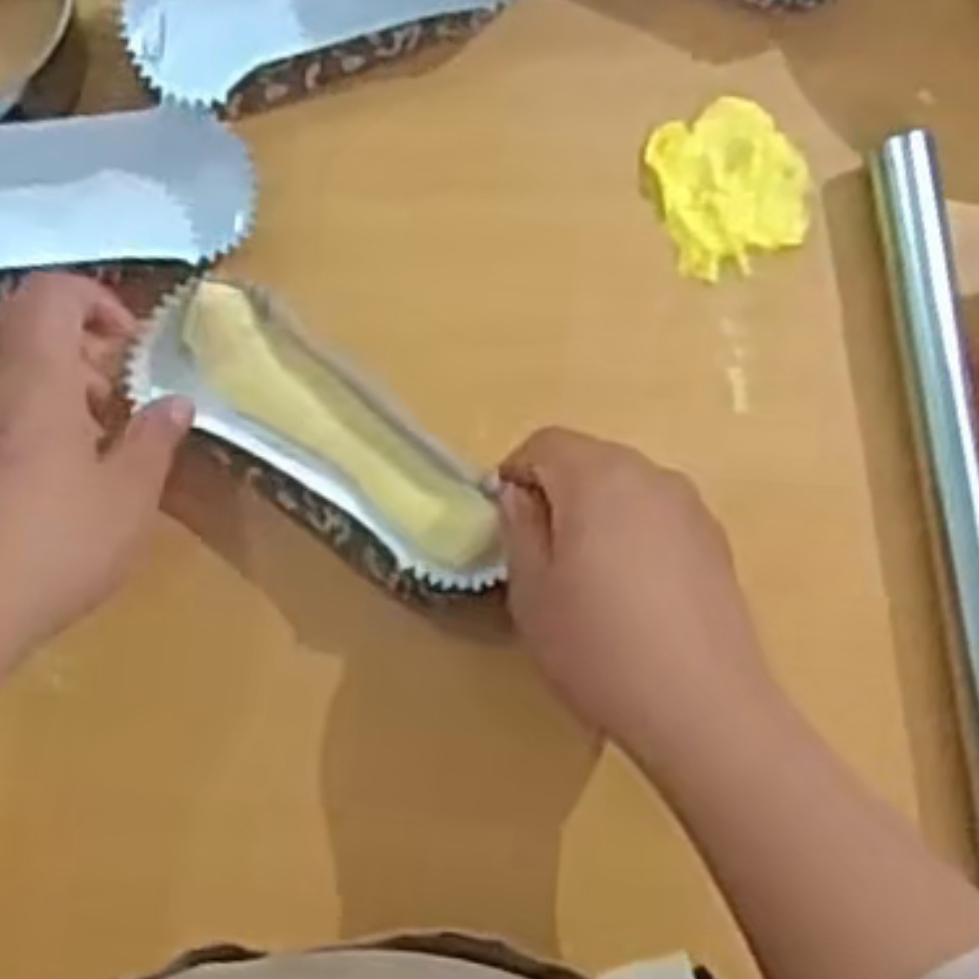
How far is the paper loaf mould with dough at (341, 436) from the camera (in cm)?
56.5
